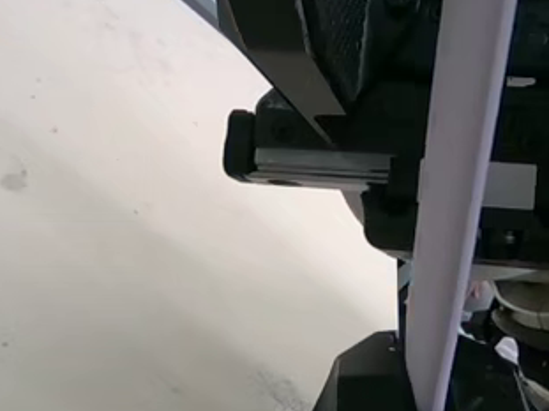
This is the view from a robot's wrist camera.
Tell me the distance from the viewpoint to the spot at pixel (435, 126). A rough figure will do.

Approximately 6 centimeters.

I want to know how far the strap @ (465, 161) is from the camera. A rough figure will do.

Looks like 6 centimeters.

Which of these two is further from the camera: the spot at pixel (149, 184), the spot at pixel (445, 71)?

The spot at pixel (149, 184) is further.

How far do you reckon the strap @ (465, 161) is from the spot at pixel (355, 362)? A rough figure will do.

Roughly 3 centimeters in a straight line.

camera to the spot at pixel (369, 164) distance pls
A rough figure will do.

Approximately 12 centimeters.

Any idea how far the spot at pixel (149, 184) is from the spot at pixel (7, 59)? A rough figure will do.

Looks like 8 centimeters.

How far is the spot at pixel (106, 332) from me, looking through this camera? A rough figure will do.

22 centimeters or so.

